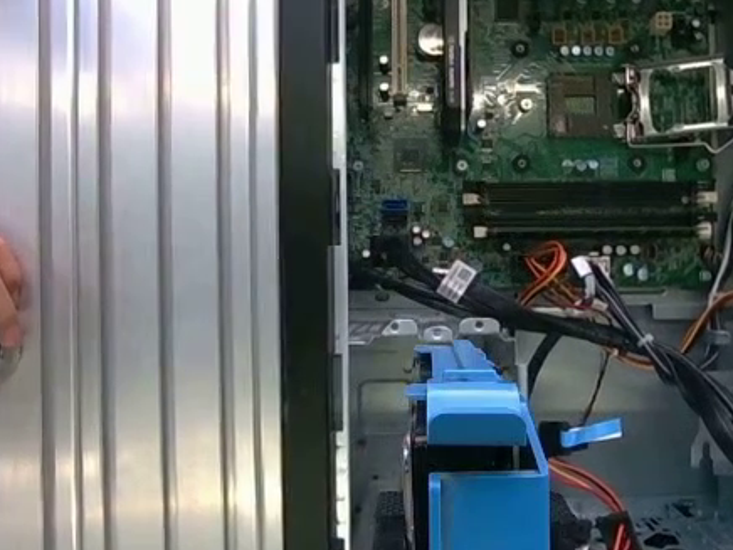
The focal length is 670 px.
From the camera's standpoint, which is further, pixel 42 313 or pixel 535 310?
pixel 42 313

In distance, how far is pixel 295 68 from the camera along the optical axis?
27.1cm

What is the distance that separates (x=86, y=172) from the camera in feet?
1.507

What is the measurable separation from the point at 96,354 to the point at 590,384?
12.98 inches

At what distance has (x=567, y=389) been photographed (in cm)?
43.7

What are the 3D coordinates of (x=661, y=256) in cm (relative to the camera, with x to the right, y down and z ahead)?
(19.0, -1.2, 41.5)

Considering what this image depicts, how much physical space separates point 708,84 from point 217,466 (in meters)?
0.409

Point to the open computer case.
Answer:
[308,192]

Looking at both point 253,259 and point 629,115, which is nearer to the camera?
point 629,115

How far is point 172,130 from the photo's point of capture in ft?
1.496

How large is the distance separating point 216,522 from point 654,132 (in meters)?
0.383

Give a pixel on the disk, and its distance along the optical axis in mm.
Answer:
(476,488), 110 mm

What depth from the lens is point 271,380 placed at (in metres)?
0.455

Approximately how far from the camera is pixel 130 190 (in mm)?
458

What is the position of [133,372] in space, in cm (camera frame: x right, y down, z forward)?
(-15.4, 6.5, 45.8)

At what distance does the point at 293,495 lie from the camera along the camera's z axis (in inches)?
10.71

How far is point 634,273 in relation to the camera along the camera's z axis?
0.414 m

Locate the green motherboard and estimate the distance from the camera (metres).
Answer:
[545,73], 0.422 metres

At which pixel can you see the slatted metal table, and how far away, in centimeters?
[142,192], 45.7 centimeters

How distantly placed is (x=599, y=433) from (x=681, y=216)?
0.641 feet

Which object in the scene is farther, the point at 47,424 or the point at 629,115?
the point at 47,424
